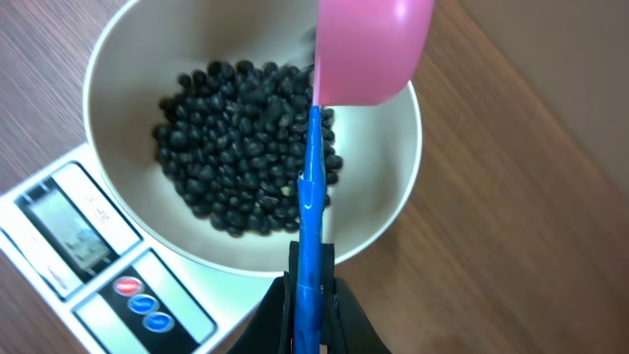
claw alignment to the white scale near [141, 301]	Left 4.1 in and down 3.1 in
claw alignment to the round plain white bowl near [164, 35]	Left 3.2 in and up 2.7 in
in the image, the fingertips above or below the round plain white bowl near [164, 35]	Below
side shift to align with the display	Left 5.5 in
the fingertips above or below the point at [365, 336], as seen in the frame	Above
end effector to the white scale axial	2.8 in
